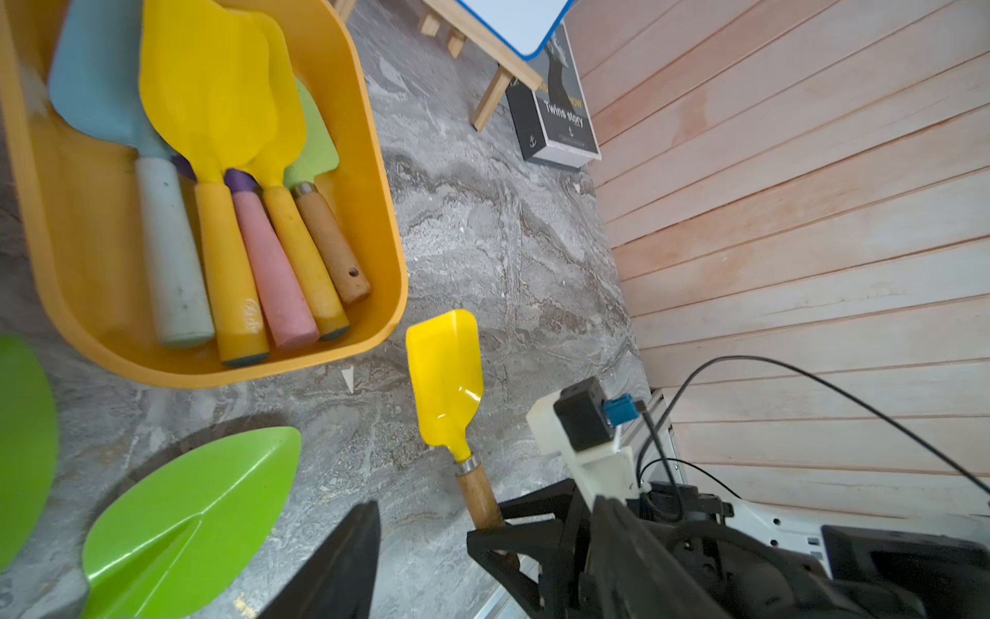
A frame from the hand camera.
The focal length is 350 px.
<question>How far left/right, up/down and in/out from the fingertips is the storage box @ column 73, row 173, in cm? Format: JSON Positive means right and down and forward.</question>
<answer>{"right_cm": -22, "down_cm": -7, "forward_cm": 13}</answer>
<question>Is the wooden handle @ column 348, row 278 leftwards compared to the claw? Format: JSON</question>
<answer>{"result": true}</answer>
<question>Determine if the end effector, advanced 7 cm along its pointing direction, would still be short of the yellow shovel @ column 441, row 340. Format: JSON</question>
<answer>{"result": true}</answer>
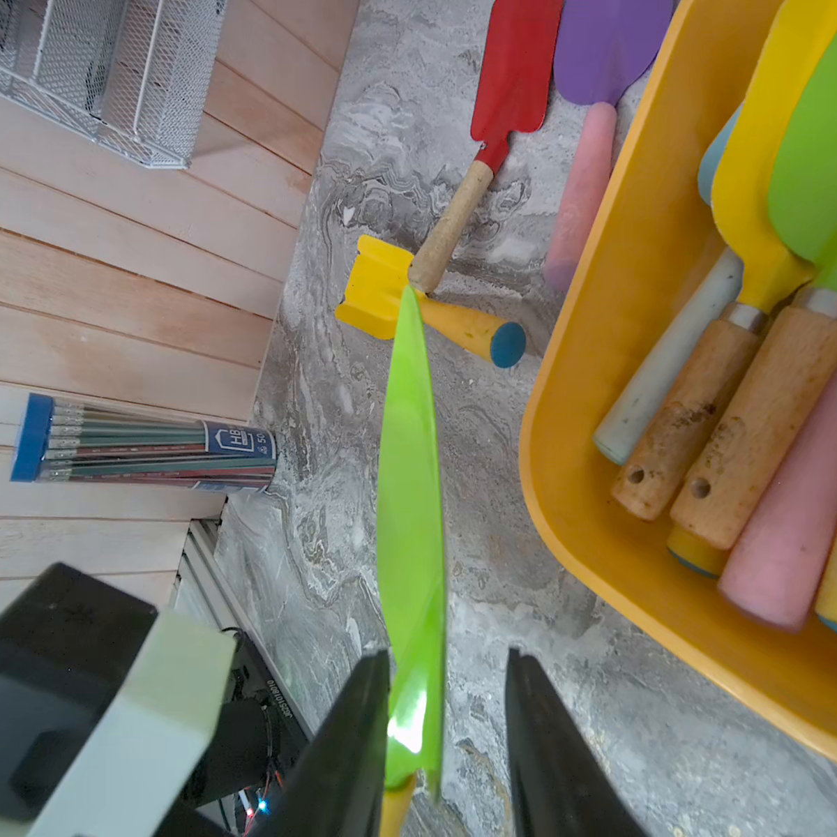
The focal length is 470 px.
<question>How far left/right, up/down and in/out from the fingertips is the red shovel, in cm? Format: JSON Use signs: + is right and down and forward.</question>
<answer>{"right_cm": 4, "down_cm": -16, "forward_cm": 33}</answer>
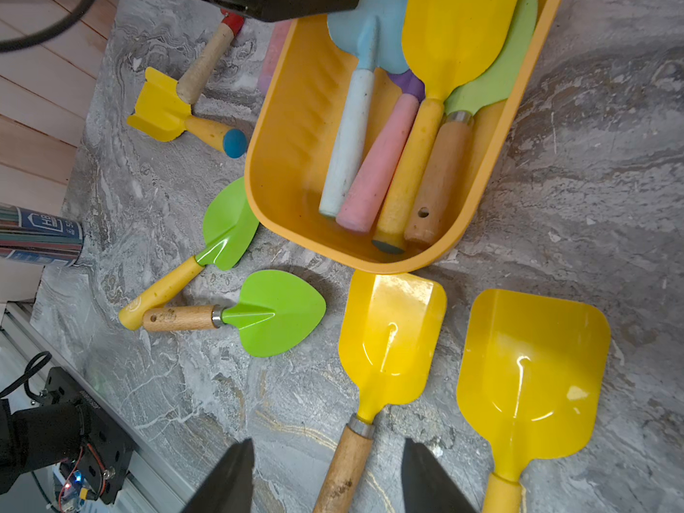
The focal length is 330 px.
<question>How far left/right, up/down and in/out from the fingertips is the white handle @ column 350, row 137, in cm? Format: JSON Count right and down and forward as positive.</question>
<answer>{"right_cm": 1, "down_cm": -6, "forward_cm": 19}</answer>
